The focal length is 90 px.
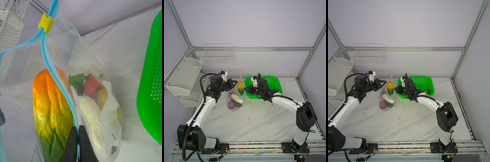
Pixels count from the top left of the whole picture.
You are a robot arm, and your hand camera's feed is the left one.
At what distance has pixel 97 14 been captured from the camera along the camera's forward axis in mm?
432

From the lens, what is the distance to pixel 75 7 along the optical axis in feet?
1.432

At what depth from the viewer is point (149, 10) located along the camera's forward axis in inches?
12.14

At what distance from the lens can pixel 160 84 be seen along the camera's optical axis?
19.2 cm

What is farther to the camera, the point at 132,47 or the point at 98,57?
the point at 98,57

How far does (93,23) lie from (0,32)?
424 mm

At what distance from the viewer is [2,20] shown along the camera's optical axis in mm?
396

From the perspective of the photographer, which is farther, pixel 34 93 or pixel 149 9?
pixel 149 9

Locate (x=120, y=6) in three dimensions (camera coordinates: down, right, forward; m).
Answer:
(-0.277, 0.155, 0.359)

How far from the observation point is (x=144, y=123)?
0.161 m

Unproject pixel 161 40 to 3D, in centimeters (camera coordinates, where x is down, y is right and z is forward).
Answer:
(-7.5, 15.8, 18.4)

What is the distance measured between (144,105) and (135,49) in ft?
0.682

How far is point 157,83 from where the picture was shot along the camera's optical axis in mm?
186

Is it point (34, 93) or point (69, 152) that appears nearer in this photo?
point (69, 152)

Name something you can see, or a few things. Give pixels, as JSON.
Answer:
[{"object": "red toy pepper", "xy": [92, 87]}, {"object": "yellow-brown toy potato", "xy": [102, 96]}]

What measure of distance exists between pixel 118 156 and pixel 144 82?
20.8cm

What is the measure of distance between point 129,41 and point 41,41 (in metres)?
0.341

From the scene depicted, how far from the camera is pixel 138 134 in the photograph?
0.790 ft
